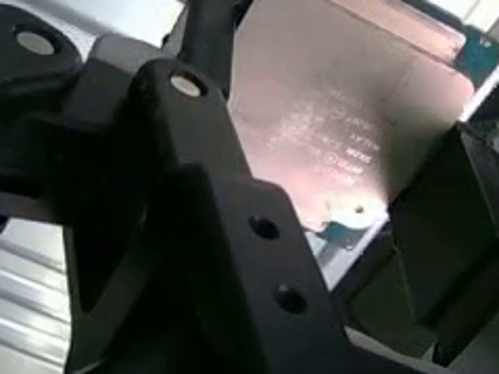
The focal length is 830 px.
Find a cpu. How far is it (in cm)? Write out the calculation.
Pixel: (343, 84)
Edges: (236, 37), (429, 150)
Size in the image = √((429 − 236)² + (150 − 37)²) = 224 px
Actual size ≈ 4.1 cm
Depth = focal length × actual size ÷ size in the image = 830 × 4.1 ÷ 224 = 15.2 cm
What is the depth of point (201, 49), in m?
0.124
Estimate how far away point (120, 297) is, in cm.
9.4
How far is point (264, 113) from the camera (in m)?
0.145
